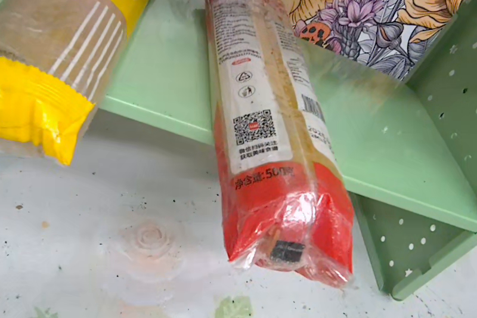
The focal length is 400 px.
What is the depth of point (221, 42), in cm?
30.4
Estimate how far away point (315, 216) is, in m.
0.199
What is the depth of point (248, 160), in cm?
22.0
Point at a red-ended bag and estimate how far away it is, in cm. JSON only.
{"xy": [286, 205], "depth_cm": 19.6}
